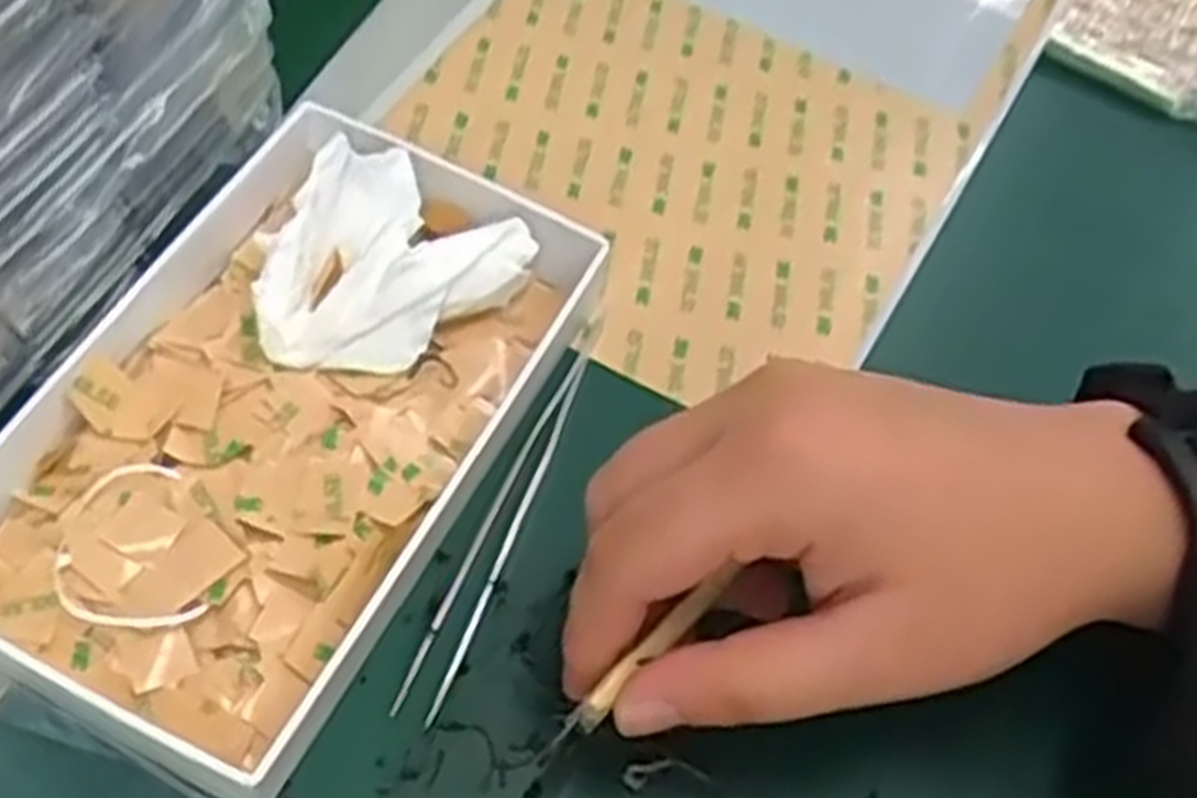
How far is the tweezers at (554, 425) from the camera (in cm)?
32.3
